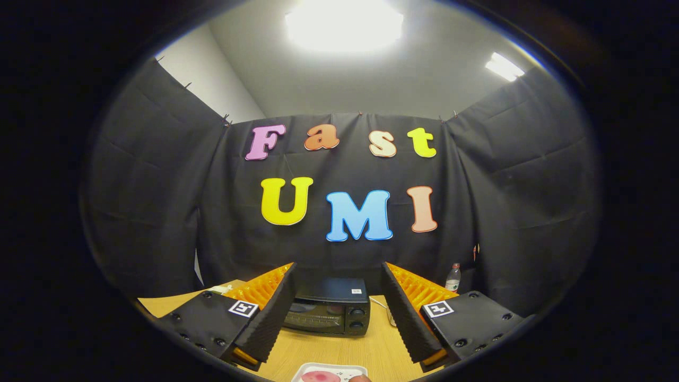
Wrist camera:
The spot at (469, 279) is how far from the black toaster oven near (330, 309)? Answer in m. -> ~0.838 m.
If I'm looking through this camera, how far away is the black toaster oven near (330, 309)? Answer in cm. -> ~36.2 cm.
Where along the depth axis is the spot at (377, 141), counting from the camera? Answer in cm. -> ~99.2 cm.
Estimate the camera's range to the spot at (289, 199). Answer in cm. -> ~87.7 cm.
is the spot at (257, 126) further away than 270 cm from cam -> Nope.
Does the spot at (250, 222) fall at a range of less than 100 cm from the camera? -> Yep.
